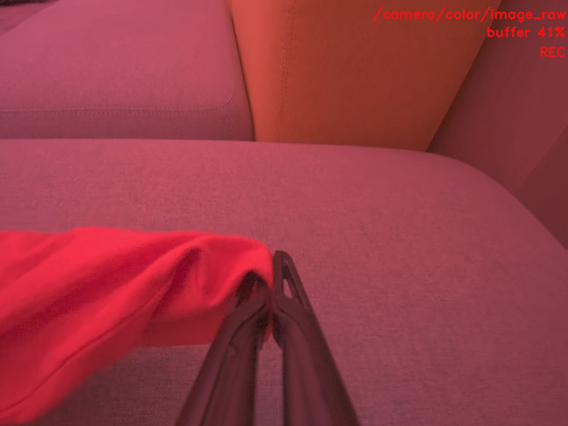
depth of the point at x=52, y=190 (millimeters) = 242
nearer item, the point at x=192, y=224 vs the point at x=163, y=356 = point at x=163, y=356
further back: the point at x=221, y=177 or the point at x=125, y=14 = point at x=125, y=14
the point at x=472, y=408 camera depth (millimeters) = 163
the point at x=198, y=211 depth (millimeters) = 241
